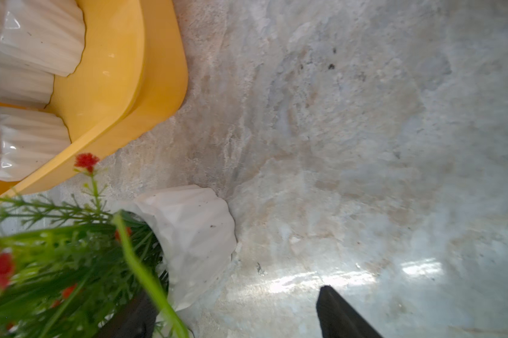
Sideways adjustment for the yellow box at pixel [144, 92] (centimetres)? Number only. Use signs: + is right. -7.6
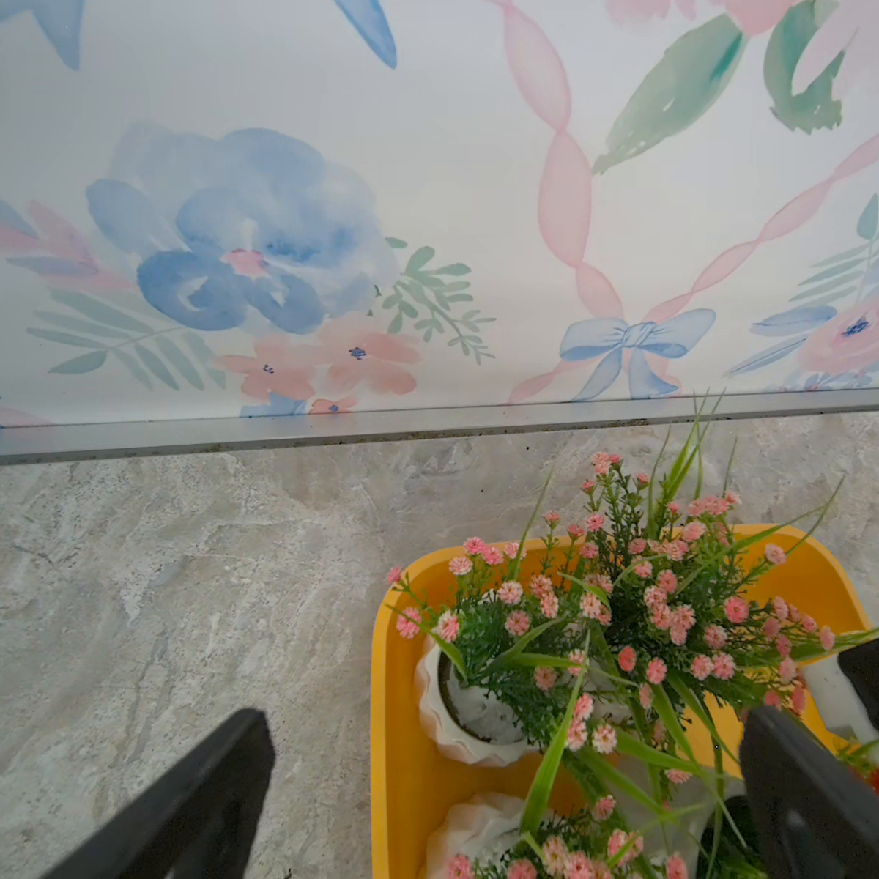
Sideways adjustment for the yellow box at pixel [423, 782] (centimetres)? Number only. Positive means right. -5.3
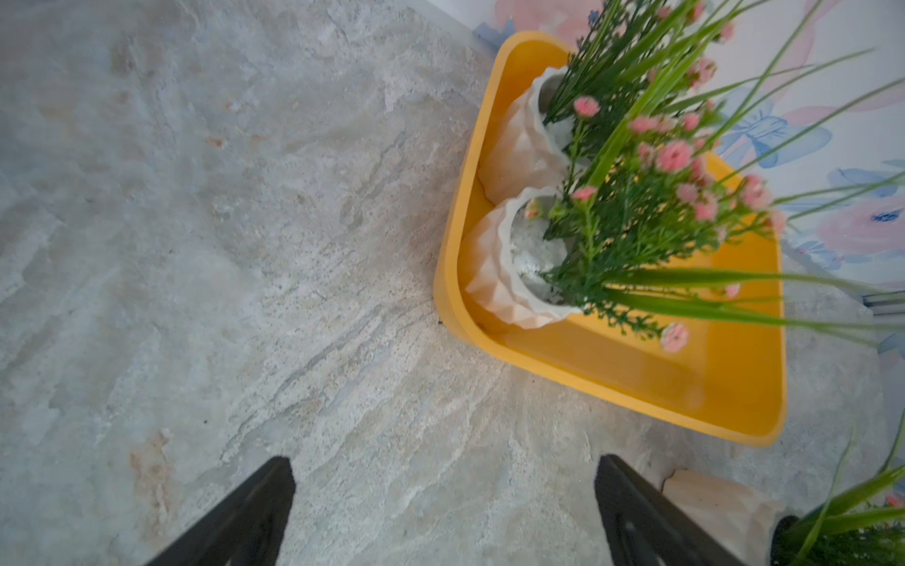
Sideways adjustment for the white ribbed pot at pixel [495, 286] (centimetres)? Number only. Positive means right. 3.2
